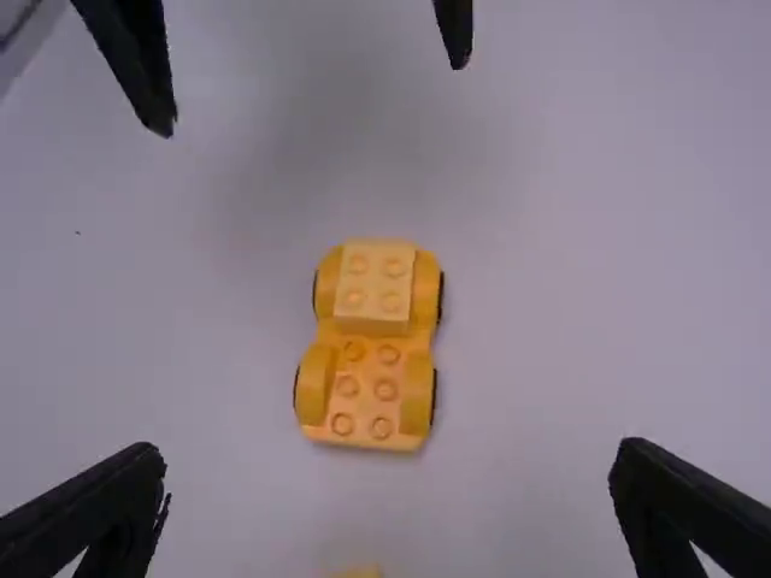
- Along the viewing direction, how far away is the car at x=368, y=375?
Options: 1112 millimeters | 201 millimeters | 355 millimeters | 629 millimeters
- 201 millimeters
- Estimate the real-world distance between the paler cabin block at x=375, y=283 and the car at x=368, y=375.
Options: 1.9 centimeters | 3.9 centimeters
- 3.9 centimeters
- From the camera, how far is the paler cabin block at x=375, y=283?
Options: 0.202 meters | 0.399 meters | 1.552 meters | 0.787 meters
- 0.202 meters
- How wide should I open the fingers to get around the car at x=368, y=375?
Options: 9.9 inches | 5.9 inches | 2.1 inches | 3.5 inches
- 2.1 inches
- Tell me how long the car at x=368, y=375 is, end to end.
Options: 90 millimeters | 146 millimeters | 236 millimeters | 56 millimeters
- 90 millimeters
